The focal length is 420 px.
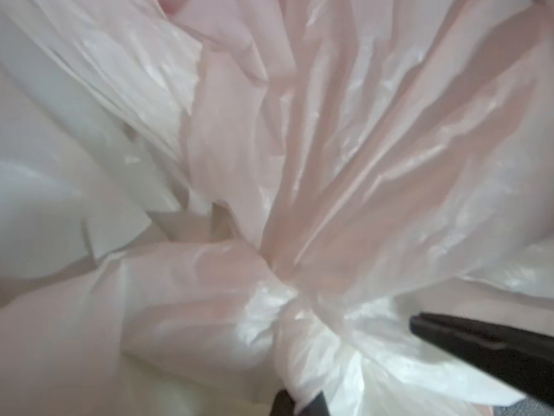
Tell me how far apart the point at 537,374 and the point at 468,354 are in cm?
1.1

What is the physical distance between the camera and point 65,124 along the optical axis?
88mm

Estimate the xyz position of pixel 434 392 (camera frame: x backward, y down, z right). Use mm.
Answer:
(-104, 41, 38)

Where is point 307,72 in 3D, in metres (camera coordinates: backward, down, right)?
(-0.081, -0.025, 0.006)

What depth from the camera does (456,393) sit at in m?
0.10

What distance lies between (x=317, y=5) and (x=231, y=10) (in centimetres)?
1.8

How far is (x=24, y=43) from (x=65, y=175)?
25mm

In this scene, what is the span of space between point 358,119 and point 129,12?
0.05 m

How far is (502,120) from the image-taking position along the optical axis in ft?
0.25

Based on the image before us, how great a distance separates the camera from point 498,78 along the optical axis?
2.99 inches

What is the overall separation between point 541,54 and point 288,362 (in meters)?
0.07

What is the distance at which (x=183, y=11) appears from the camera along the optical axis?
84 millimetres

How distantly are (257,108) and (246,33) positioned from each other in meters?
0.01

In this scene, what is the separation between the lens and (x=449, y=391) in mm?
103

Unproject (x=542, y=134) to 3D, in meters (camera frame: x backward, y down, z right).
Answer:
(-0.077, -0.013, 0.050)

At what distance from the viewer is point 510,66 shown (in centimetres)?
7.6

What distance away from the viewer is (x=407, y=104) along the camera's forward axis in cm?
7.8

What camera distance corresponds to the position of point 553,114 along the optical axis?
76 mm
